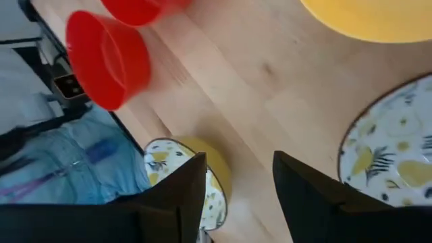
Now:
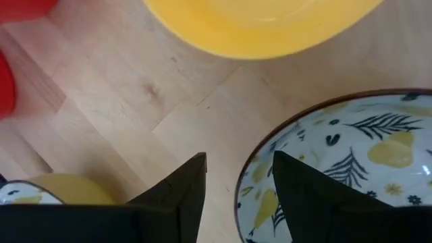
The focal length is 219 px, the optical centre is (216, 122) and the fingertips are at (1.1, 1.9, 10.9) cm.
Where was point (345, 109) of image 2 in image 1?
out of view
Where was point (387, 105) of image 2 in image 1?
out of view
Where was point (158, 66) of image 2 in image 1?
[279, 48]
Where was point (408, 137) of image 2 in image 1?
out of view
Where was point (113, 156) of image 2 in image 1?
[224, 125]
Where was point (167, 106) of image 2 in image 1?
[281, 82]
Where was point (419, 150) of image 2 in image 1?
out of view
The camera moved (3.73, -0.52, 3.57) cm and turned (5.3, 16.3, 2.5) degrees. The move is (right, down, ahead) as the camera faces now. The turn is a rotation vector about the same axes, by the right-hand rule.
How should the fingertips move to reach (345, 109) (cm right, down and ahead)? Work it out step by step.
Same point in image 1: out of view, so can't triangulate
Estimated depth: about 11.7 cm
Right of the camera = (x - centre x) * depth / focal length = (345 - 216) * 11.7 / 219 = 6.9 cm
Down from the camera = (y - centre y) * depth / focal length = (109 - 122) * 11.7 / 219 = -0.7 cm
Offset = (right, down, depth) - fingertips = (6.9, -0.7, 11.7) - (1.1, 1.9, 10.9) = (5.8, -2.6, 0.8) cm
Between the fingers? no
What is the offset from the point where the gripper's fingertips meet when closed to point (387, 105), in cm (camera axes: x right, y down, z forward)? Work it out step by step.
Same point in image 1: out of view, so can't triangulate
Estimated depth: about 11.0 cm
Right of the camera = (x - centre x) * depth / focal length = (387 - 216) * 11.0 / 219 = 8.6 cm
Down from the camera = (y - centre y) * depth / focal length = (105 - 122) * 11.0 / 219 = -0.9 cm
Offset = (right, down, depth) - fingertips = (8.6, -0.9, 11.0) - (1.1, 1.9, 10.9) = (7.5, -2.8, 0.1) cm
Between the fingers? no
